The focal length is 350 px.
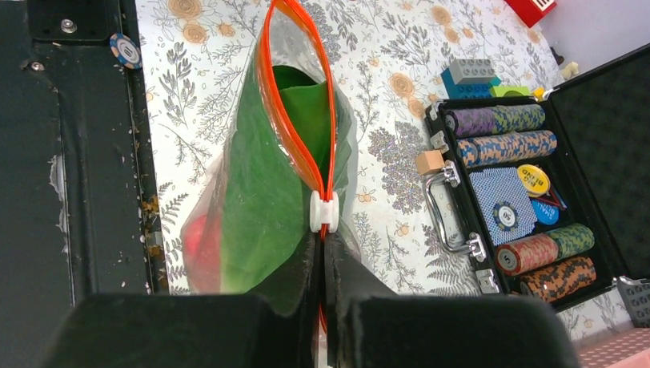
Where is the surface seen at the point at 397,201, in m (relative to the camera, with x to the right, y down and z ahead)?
(0.091, 0.022, 0.435)

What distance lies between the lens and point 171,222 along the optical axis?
341 millimetres

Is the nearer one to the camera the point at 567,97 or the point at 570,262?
the point at 570,262

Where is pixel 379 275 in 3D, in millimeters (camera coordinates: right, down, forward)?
(63, 105, 395)

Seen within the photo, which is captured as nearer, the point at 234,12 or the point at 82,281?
the point at 82,281

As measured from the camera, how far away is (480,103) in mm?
489

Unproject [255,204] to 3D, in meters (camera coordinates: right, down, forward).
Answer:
(-0.031, 0.009, 0.157)

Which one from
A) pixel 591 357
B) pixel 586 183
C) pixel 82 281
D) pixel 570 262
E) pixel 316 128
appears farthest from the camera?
pixel 586 183

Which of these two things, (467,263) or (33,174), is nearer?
(33,174)

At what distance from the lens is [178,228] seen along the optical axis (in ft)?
1.12

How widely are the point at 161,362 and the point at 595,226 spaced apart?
60.6cm

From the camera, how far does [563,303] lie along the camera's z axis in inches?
16.68

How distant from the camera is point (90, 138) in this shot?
341 millimetres

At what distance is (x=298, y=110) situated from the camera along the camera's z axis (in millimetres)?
136

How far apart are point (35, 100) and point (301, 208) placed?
344 mm

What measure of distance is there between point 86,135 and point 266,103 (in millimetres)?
296

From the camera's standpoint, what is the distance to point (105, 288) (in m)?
0.30

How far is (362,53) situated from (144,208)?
0.35m

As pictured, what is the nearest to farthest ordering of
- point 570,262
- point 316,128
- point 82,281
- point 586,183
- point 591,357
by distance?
point 316,128 → point 82,281 → point 591,357 → point 570,262 → point 586,183

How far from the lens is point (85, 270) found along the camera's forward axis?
0.30m

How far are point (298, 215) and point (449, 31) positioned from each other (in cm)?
55.0

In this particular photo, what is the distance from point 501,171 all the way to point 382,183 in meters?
0.18

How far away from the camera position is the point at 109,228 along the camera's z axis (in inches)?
12.65
